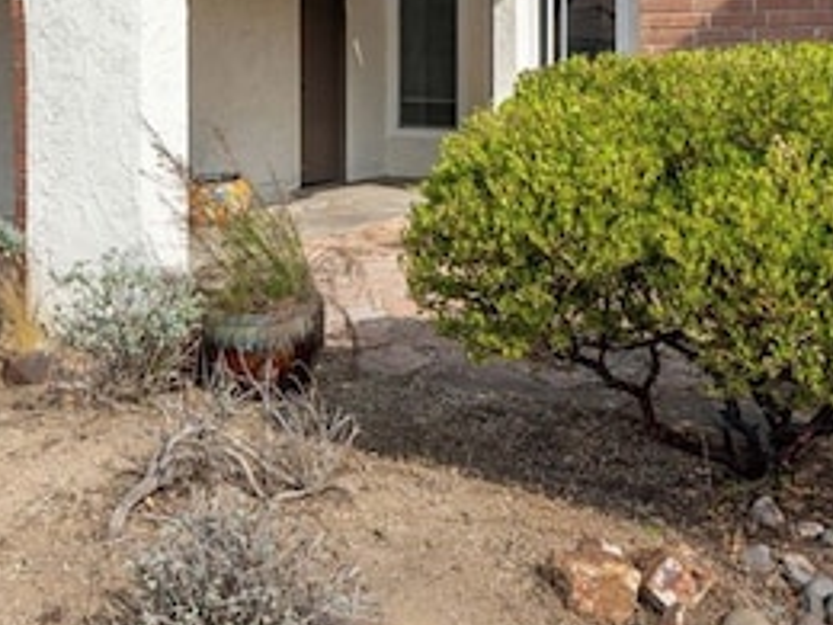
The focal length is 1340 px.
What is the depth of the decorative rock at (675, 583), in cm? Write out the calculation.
Edges: (641, 579), (710, 579)
True size ≈ 21.8 cm
Apparent size = 710 − 641 = 69 px
Distance from the camera = focal length × true size / apparent size = 1340 × 21.8 / 69 = 423.4 cm
